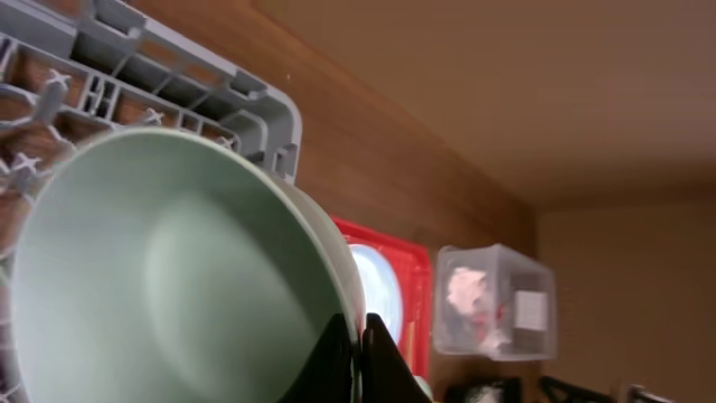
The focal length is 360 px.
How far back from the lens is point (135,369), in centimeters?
13.4 centimetres
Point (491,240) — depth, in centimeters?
82.6 centimetres
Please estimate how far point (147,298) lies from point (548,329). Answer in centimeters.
84.6 centimetres
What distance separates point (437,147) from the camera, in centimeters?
69.3 centimetres
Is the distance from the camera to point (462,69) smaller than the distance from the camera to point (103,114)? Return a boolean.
False
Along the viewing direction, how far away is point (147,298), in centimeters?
13.9 centimetres
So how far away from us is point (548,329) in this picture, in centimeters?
78.3 centimetres
